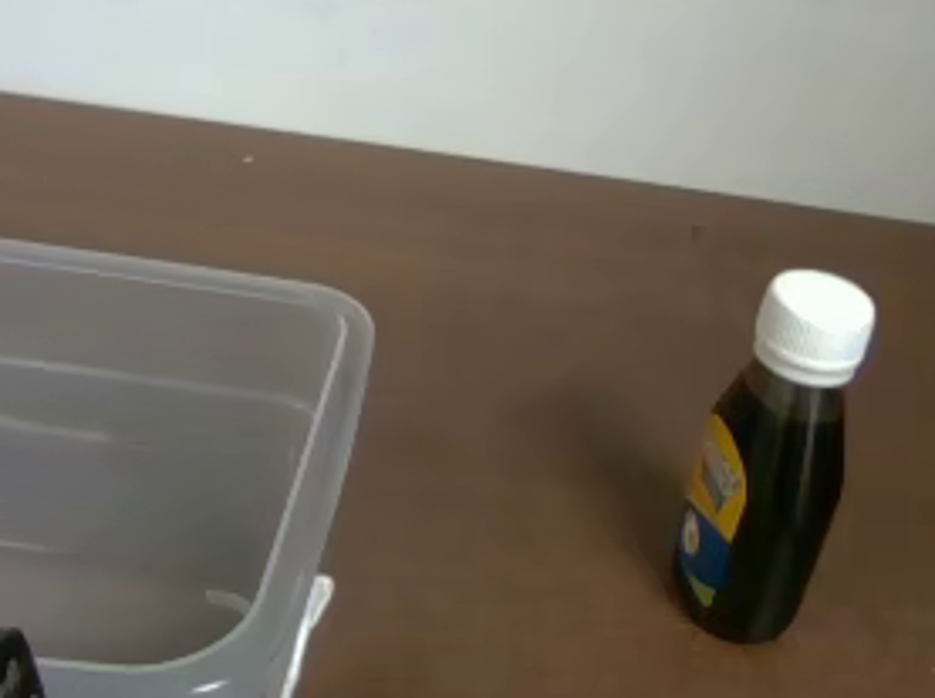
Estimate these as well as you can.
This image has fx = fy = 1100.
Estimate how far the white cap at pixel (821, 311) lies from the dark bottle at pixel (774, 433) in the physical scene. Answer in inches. 1.5 inches
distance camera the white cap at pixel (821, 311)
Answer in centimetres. 29.4 centimetres
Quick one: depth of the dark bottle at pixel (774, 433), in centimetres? 30.5 centimetres
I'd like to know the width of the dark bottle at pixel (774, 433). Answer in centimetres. 3.9 centimetres
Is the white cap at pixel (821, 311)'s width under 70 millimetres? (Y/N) Y
